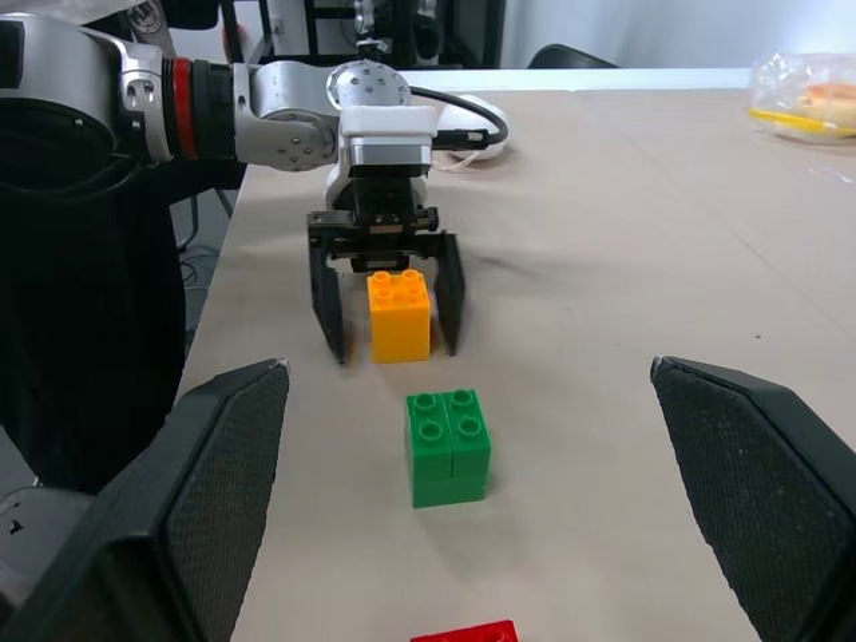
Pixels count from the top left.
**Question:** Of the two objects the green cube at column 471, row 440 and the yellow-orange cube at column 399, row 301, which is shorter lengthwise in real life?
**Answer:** the green cube

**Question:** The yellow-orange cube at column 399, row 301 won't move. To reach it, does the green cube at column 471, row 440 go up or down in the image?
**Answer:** up

